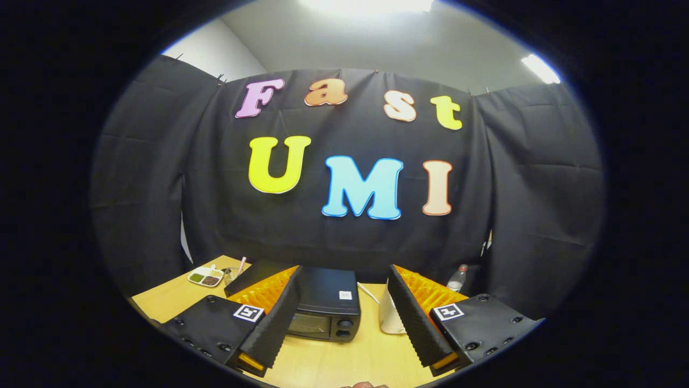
Is distance camera to the point at (343, 228) smaller than 140 centimeters? True or false?

true

I need the actual distance from the point at (293, 214) to the point at (310, 152), not the on-screen one. [cm]

approximately 34.2 centimeters

distance from camera to the point at (310, 152) (cm)?

approximately 78.5 centimeters

